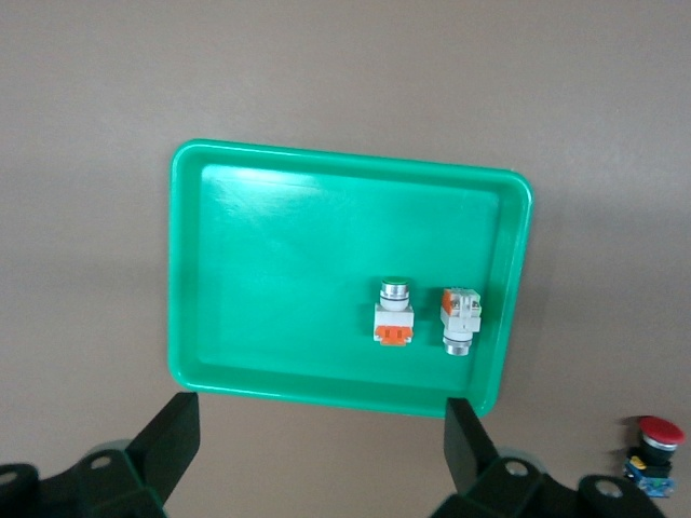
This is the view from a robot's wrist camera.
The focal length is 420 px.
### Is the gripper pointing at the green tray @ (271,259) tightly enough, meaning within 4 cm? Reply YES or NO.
NO

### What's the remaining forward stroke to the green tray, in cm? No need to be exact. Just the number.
27

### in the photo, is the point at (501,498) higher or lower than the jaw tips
lower

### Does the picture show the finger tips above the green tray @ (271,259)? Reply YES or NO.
NO

